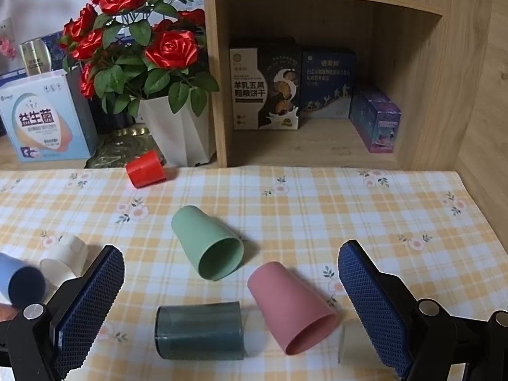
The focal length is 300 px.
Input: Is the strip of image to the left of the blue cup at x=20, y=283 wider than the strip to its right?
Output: no
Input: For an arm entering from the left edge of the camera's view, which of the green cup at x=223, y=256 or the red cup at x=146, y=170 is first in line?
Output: the red cup
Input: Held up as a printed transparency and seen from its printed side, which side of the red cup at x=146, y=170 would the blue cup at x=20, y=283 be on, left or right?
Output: left
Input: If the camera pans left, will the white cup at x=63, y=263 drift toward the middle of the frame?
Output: yes
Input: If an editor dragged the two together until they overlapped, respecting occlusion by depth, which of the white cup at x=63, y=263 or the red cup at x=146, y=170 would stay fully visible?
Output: the white cup
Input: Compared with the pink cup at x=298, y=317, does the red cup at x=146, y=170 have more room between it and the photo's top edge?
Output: no
